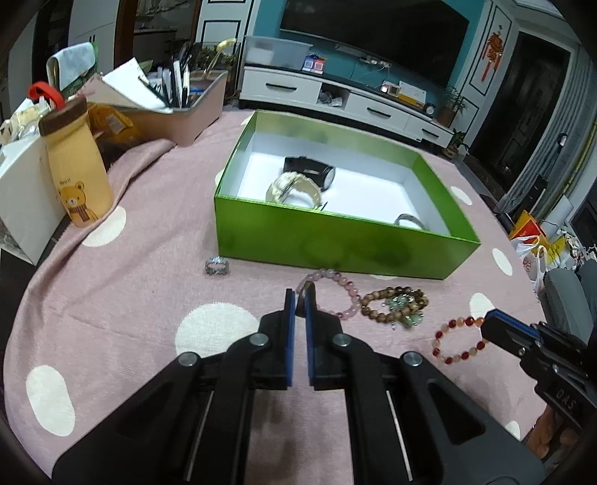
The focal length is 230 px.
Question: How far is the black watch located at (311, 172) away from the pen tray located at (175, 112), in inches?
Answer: They're about 9 in apart.

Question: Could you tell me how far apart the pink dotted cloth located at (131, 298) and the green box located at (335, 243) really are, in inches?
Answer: My estimate is 7 in.

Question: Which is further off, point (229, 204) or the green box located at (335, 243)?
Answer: The green box located at (335, 243) lies farther out.

